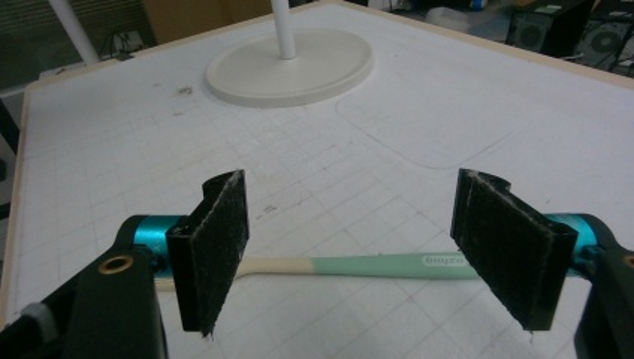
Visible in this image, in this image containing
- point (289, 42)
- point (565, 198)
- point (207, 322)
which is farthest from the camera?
point (289, 42)

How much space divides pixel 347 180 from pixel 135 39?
2.32 m

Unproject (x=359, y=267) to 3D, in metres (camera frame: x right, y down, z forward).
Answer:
(0.024, 0.049, 0.182)

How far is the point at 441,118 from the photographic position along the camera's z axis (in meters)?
0.29

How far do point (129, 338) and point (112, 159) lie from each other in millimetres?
300

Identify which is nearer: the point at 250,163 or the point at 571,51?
the point at 250,163

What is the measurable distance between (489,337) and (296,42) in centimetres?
40.5

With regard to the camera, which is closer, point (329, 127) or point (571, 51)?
point (329, 127)

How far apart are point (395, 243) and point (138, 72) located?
17.13 inches

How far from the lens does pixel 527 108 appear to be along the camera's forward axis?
0.29m

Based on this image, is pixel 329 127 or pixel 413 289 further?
pixel 329 127

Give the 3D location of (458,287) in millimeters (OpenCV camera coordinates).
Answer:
(75, 58, 173)

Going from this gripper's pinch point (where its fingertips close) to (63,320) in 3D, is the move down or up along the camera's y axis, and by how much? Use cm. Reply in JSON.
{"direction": "down", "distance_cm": 2.1}

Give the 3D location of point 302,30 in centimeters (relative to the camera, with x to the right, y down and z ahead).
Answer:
(-2.1, -21.7, 47.4)

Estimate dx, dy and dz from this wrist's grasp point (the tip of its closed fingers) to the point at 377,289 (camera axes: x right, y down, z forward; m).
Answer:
(0.024, 0.054, 0.065)

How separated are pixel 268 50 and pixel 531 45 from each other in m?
1.33

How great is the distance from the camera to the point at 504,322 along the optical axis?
0.16m

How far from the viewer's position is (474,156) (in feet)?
0.82

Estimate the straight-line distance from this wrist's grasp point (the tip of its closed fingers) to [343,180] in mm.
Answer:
133

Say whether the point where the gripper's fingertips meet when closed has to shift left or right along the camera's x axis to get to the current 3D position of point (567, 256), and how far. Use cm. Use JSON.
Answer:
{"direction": "right", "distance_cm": 4.1}

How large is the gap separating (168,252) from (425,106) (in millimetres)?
292

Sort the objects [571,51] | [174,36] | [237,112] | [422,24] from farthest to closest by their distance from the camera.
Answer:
[174,36]
[571,51]
[422,24]
[237,112]

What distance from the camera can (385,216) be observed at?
215mm

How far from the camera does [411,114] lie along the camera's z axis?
11.94 inches

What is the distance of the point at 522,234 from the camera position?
71 mm

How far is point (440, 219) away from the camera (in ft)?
0.69

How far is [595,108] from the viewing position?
0.28m
